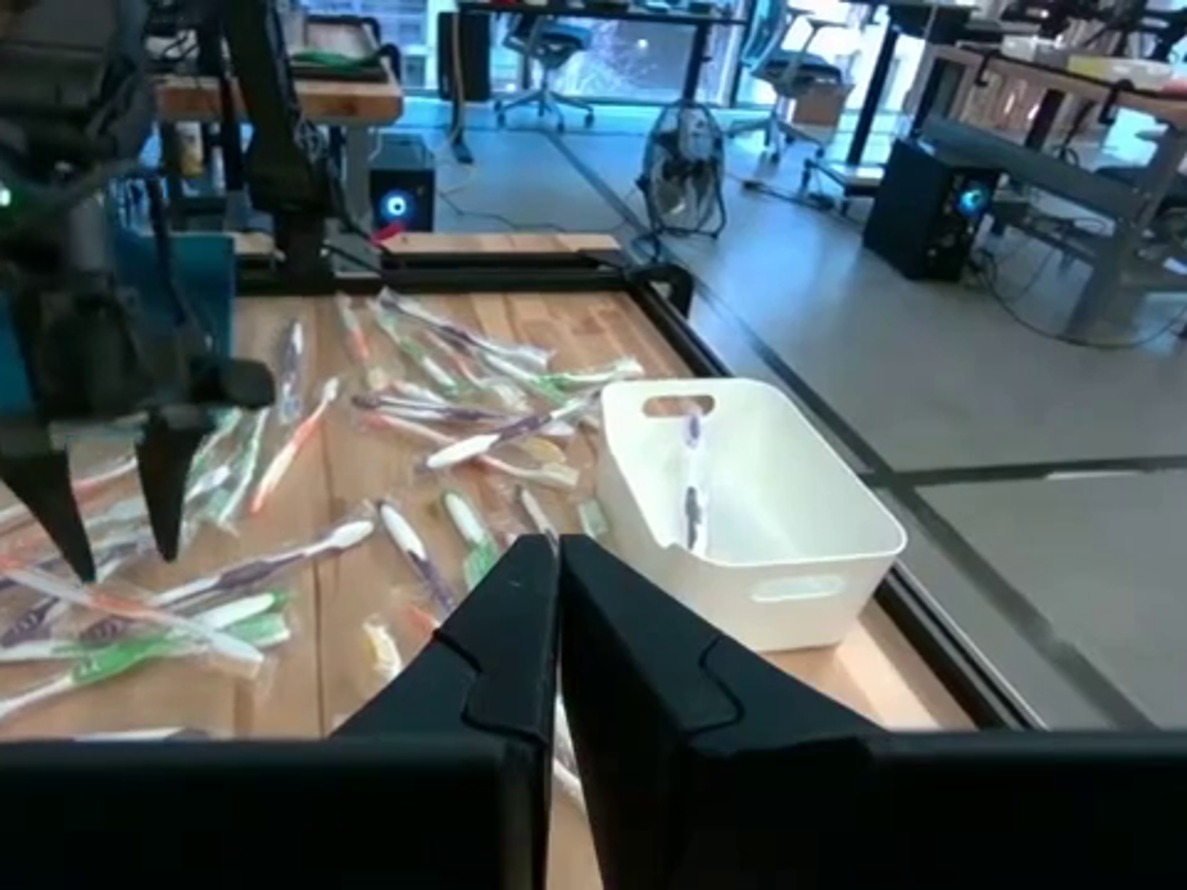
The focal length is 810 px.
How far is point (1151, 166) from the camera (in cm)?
265.0
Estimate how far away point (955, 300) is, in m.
3.153
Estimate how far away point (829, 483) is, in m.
0.517
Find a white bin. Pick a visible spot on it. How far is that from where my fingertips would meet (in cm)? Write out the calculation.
Where the fingertips would meet: at (571, 575), depth ~ 10.9 cm
White bin: at (787, 569), depth ~ 43.2 cm
Ahead = object depth - fingertip depth = 43.2 - 10.9 = 32.3 cm
Right of the fingertips ~ 14.8 cm
Down from the fingertips ~ 5.2 cm
Total distance = sqrt(ahead**2 + right**2 + down**2) = sqrt(32.3**2 + 14.8**2 + 5.2**2) = 35.9 cm
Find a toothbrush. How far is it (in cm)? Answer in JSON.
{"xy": [305, 433], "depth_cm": 62.2}
